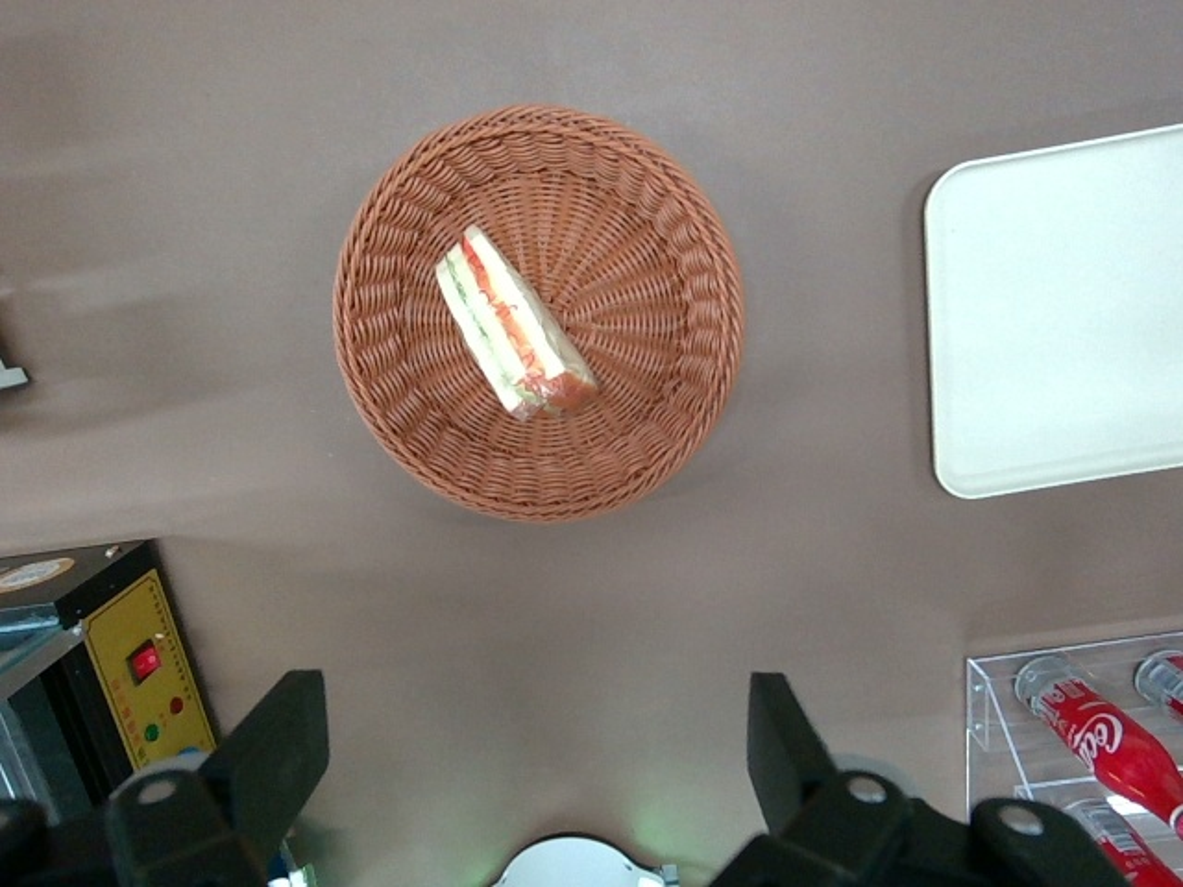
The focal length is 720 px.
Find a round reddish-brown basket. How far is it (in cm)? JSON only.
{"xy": [646, 414], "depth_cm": 56.8}
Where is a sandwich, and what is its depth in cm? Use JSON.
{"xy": [512, 331], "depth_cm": 46.5}
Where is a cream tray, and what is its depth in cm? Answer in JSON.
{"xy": [1063, 316], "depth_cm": 55.8}
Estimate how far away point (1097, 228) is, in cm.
54.0
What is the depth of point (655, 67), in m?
0.51
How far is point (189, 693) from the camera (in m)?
0.63
